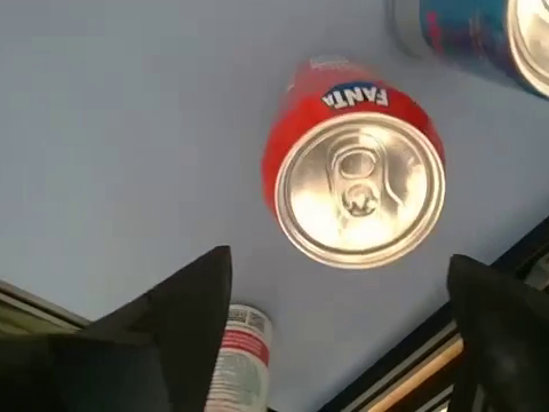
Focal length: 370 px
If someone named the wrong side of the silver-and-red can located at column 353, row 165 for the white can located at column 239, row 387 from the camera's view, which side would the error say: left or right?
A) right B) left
A
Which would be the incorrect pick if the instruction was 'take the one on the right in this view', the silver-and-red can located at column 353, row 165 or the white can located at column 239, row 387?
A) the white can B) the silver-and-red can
A
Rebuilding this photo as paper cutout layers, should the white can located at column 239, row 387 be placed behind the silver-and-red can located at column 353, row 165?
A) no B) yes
B
